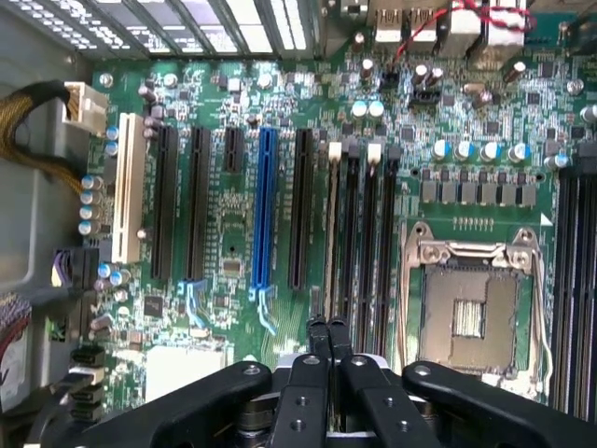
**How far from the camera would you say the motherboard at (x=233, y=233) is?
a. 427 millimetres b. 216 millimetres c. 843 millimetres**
b. 216 millimetres

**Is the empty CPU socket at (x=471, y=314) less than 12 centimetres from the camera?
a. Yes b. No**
b. No

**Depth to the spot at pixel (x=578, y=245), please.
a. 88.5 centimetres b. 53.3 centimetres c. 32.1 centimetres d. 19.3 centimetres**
d. 19.3 centimetres

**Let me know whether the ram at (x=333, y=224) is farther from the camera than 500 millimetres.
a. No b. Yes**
a. No

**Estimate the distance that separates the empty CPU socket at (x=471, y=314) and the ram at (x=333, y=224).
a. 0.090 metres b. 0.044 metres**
a. 0.090 metres

